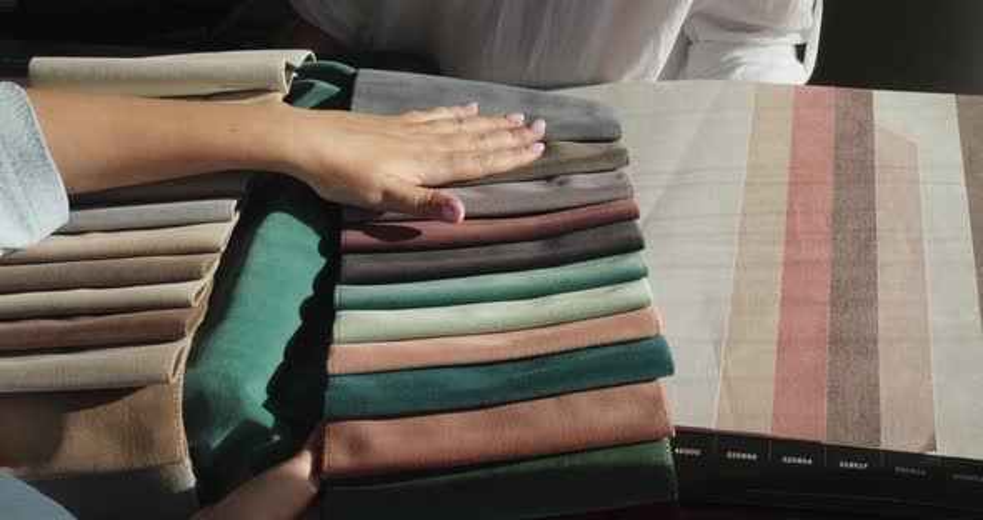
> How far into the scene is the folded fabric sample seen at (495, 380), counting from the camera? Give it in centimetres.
Its depth is about 115.6 cm.
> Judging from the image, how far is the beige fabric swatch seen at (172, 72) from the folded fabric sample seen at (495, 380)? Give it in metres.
Straight line: 0.391 m.
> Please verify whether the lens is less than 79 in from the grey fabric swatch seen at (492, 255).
Yes
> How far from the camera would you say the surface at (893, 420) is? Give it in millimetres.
Looks like 1212 mm.
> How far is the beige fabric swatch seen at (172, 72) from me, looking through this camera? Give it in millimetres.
1335 mm from the camera.
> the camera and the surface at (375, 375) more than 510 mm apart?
Yes
